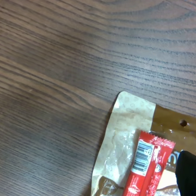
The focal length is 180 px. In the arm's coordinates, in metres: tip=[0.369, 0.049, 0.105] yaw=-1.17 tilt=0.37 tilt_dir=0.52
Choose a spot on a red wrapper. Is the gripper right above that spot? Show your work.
Red wrapper: pixel (145, 163)
Going straight down, the gripper lands at: (84, 118)
Gap right in the image ≈ 0.062 m
Gap up in the image ≈ -0.036 m
Image right, in the arm's axes = (cos(yaw), sin(yaw)) = (cos(-1.17), sin(-1.17)) = (0.390, -0.921)
Image up, in the arm's axes = (-sin(yaw), cos(yaw)) = (0.921, 0.390)
Move = gap right * image right + gap up * image up = 0.062 * (0.390, -0.921) + (-0.036) * (0.921, 0.390) = (-0.009, -0.071) m
Goal = tip + move = (0.369, 0.049) + (-0.009, -0.071) = (0.360, -0.022) m
Distance to move = sqrt((-0.009)^2 + (-0.071)^2) = 0.072 m
Lined up (within 0.02 m)? 0.072 >= 0.02, so no
